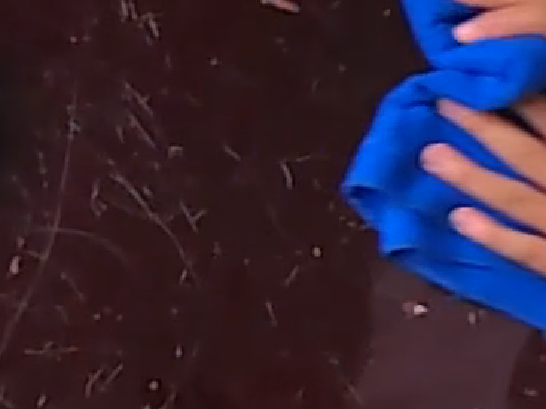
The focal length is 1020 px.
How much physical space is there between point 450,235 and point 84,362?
0.202 metres

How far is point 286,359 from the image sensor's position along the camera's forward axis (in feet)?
1.741

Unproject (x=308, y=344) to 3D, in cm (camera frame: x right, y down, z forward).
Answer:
(1.9, 7.3, 53.3)

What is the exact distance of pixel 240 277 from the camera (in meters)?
0.539

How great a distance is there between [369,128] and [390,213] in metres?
0.050

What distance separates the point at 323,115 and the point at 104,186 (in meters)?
0.126

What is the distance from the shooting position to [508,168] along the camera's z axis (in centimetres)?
54.5

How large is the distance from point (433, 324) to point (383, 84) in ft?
0.438

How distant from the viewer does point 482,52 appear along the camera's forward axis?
0.545 metres

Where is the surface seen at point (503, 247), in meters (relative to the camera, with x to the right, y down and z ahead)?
(0.121, 0.023, 0.540)

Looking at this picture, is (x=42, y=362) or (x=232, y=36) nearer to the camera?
(x=42, y=362)

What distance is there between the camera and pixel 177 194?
21.41 inches

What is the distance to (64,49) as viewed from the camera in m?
0.556

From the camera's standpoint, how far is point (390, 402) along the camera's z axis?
1.741 feet

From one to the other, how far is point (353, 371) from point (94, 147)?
182 mm

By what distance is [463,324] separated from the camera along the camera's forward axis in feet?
1.775

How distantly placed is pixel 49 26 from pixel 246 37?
0.359ft

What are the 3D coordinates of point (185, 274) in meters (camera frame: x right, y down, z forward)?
(-0.046, 0.037, 0.535)

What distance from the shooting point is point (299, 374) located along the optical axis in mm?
529
